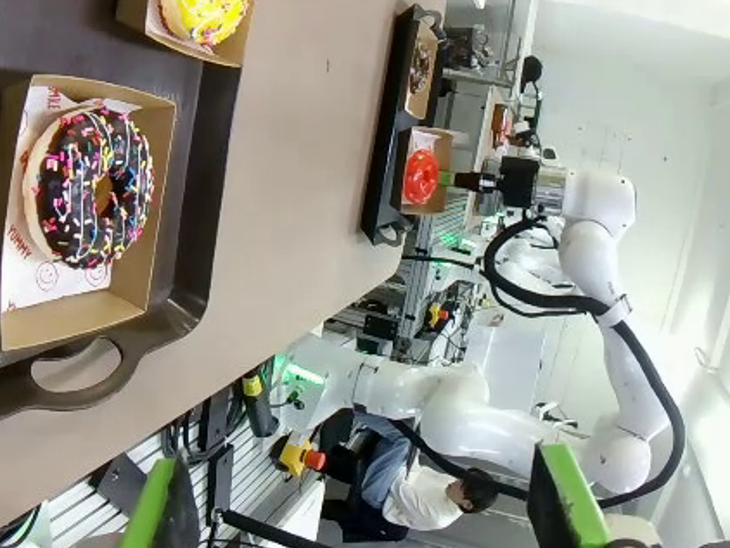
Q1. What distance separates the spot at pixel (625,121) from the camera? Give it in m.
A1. 4.36 m

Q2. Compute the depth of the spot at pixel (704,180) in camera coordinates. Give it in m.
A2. 4.23 m

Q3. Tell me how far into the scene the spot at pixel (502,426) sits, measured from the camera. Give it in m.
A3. 1.06 m

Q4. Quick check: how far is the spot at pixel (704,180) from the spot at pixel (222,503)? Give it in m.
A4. 4.41 m

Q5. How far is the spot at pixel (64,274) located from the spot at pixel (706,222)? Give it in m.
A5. 4.53 m

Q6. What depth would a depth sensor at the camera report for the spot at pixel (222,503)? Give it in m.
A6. 1.02 m

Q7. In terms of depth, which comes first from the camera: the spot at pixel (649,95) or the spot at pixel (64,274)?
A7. the spot at pixel (64,274)

